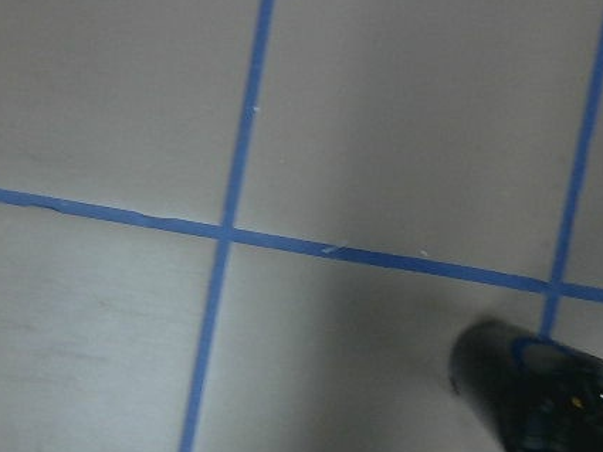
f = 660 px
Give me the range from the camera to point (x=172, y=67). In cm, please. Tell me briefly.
Around 47.5 cm.

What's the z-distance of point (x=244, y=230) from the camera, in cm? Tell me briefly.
It's 47.4 cm away.

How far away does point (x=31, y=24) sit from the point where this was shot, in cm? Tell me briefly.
It's about 47.5 cm away.

